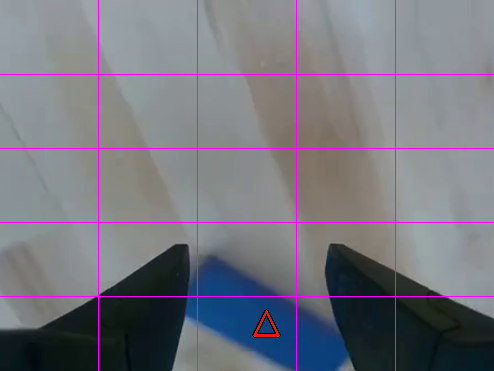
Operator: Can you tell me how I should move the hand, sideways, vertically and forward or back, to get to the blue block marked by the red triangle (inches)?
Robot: 0.3 in right, 2.0 in down and 1.3 in forward from the fingertips.
